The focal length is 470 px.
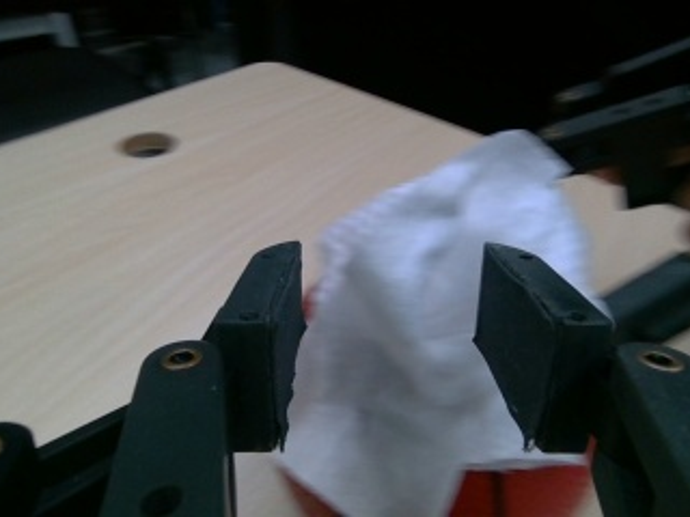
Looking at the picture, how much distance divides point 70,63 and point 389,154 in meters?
1.002

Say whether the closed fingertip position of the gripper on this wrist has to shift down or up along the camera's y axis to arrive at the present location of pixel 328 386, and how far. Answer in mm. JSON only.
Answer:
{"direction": "down", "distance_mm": 31}

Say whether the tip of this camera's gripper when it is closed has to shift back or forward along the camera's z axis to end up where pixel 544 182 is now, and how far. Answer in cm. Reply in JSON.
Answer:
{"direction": "forward", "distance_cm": 4.8}

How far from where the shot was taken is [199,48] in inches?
96.37

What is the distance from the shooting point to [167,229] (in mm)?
346

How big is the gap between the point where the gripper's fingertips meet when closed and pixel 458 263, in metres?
0.032

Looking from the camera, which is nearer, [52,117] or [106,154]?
[106,154]

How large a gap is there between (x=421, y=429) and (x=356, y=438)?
20 millimetres

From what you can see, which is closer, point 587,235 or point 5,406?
point 5,406

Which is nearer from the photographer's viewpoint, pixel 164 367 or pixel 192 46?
pixel 164 367

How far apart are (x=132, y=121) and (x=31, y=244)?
0.192 metres

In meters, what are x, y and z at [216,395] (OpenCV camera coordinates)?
(-0.017, 0.018, 0.062)

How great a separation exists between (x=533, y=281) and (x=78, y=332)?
0.266 metres

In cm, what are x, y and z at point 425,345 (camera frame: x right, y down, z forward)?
(2.2, 2.4, 12.8)

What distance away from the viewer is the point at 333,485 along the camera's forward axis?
0.141 metres

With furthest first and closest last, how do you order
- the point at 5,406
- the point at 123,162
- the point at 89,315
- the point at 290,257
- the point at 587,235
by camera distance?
the point at 123,162, the point at 587,235, the point at 89,315, the point at 5,406, the point at 290,257

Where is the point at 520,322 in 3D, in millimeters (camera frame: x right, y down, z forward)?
(32, 12, 84)

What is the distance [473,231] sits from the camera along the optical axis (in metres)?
0.144

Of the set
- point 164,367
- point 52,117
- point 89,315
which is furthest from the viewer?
point 52,117

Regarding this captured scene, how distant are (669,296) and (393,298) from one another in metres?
0.069

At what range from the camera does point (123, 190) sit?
0.377m

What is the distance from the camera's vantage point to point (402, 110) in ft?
1.745

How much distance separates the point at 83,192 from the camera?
0.371m

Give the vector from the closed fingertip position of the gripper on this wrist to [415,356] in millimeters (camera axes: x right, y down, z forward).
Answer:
(8, 20, 16)

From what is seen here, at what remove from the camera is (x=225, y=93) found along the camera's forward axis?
531 millimetres

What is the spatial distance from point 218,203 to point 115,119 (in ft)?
0.604

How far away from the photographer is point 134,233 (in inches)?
13.34
